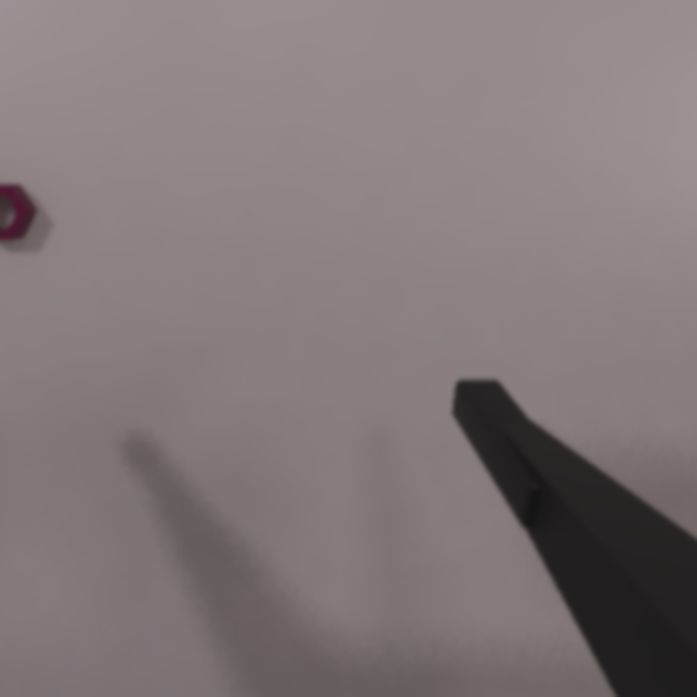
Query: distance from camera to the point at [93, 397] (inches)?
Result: 6.8 inches.
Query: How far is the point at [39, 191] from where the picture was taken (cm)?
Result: 15.5 centimetres.
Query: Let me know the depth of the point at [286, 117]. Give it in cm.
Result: 16.4 centimetres.
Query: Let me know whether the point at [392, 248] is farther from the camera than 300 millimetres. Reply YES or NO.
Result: NO.
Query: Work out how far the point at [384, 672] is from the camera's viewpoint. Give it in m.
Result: 0.212 metres.
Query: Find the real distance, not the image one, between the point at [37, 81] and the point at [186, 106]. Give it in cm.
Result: 4.5 centimetres.
